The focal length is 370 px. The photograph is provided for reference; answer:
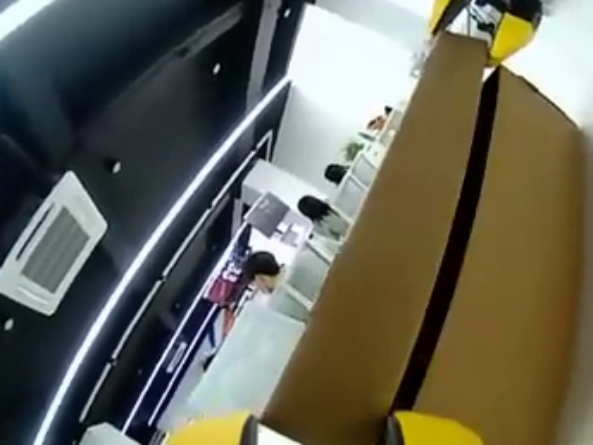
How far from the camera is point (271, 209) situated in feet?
13.45

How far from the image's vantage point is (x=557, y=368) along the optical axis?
14.4 centimetres

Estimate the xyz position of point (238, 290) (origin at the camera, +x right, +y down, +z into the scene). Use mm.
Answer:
(-587, 681, 3601)

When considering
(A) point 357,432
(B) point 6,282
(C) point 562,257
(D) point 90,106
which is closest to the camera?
(A) point 357,432

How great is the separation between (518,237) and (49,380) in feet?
12.96

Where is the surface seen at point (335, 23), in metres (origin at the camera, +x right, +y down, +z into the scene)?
(0.474, -2.645, 4.274)

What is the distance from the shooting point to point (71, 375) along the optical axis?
10.242 feet

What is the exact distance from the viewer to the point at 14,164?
5.813ft

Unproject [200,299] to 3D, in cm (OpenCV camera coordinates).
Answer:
(-143.8, 112.3, 521.9)

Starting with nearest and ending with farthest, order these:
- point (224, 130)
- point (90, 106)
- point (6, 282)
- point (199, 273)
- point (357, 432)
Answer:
point (357, 432) → point (6, 282) → point (90, 106) → point (224, 130) → point (199, 273)

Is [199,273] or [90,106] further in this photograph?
[199,273]

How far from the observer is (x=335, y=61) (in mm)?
4683

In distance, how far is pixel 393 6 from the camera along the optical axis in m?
3.77

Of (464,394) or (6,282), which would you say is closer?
(464,394)

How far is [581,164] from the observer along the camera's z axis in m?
0.22

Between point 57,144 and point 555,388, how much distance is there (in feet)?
9.25

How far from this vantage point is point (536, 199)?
7.29 inches

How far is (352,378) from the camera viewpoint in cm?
11.8

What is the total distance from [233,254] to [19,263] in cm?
221.5

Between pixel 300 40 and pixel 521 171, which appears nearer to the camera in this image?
pixel 521 171

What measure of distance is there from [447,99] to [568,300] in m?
0.14

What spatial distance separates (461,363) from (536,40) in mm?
562

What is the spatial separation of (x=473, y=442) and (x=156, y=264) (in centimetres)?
470.1
